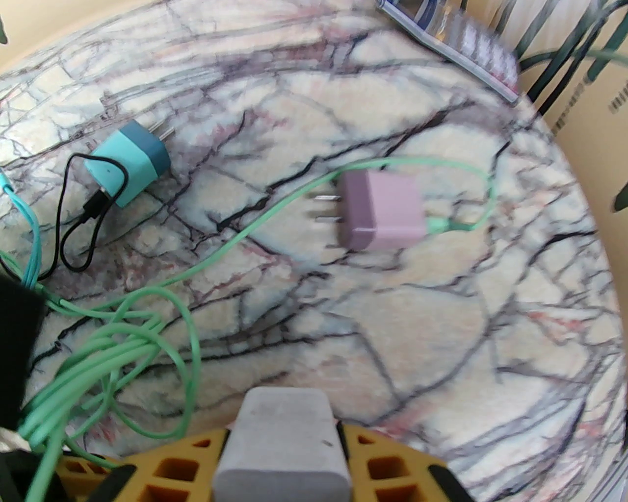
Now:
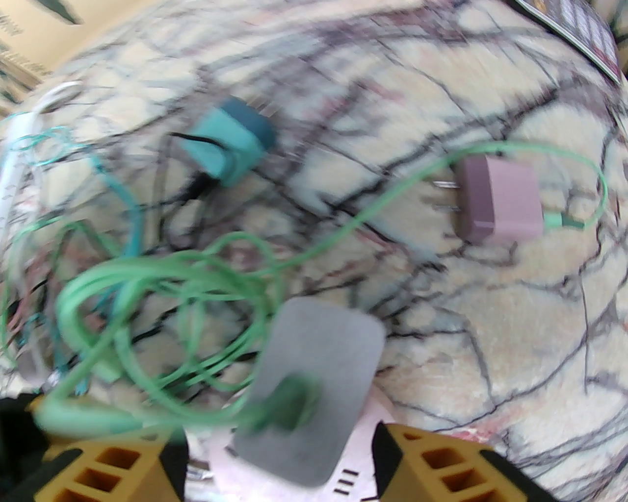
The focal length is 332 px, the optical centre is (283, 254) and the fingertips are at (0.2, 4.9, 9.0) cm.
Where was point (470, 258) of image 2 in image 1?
[355, 265]
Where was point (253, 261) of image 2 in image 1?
[144, 277]
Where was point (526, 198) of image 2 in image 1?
[408, 205]
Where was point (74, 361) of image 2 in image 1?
out of view
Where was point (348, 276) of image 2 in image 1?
[234, 288]
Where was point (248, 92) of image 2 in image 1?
[148, 120]
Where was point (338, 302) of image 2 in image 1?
[226, 312]
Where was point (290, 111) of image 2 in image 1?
[185, 137]
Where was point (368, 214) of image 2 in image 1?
[252, 229]
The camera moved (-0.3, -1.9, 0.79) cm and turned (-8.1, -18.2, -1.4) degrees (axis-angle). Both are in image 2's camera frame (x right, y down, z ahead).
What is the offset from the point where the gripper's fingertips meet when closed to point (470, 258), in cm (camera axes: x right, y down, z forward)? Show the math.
Same point in image 1: (355, 265)
Lens distortion: small
Corrected for the turn = (355, 265) rotated by (8.1, 18.2, 1.4) degrees = (479, 219)
Shift in y = 219 - 258 = -39 px
Pixels from centre = 219 - 254 = -35 px
Depth = (focal length * move down - pixels from centre * move ahead) / shift = (332 * (-1.9) - (-35) * 0.79) / (-39) = (-630.8 - (-27.65)) / (-39) = -603.15 / (-39) = 15.5 cm
Right of the camera: about 10.0 cm
Down from the camera: about 0.2 cm
Offset = (right, down, depth) - fingertips = (10.0, 0.2, 15.5) - (0.2, 4.9, 9.0) = (9.8, -4.7, 6.5) cm
Is that point where the fingertips would close? no
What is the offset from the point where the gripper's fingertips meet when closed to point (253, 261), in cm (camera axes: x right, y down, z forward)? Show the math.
Same point in image 1: (144, 277)
Lens distortion: small
Corrected for the turn = (144, 277) rotated by (8.1, 18.2, 1.4) degrees = (257, 228)
Shift in y = 228 - 261 = -33 px
Pixels from centre = 228 - 254 = -26 px
Depth = (focal length * move down - pixels from centre * move ahead) / shift = (332 * (-1.9) - (-26) * 0.79) / (-33) = (-630.8 - (-20.54)) / (-33) = -610.26 / (-33) = 18.5 cm
Right of the camera = (x - centre x) * depth / focal length = (253 - 283) * 18.5 / 332 = -1.7 cm
Down from the camera = (y - centre y) * depth / focal length = (261 - 254) * 18.5 / 332 = 0.4 cm
Offset = (right, down, depth) - fingertips = (-1.7, 0.4, 18.5) - (0.2, 4.9, 9.0) = (-1.9, -4.5, 9.5) cm
Is that point where the fingertips would close? no
